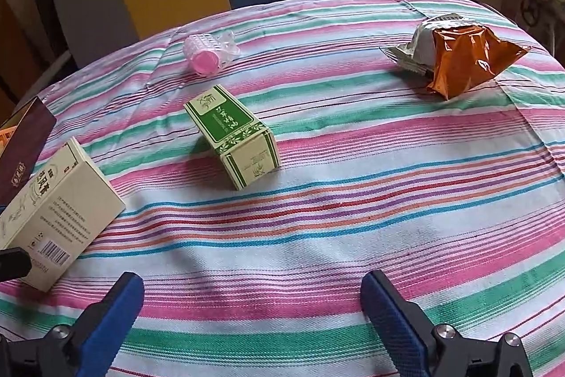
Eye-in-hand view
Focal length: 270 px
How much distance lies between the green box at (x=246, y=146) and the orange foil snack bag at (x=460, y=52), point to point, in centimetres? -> 16.1 centimetres.
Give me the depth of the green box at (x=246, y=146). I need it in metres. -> 0.137 metres.
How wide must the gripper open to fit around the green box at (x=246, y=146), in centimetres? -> 2.9 centimetres.
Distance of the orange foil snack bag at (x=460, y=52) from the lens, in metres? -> 0.124 metres.
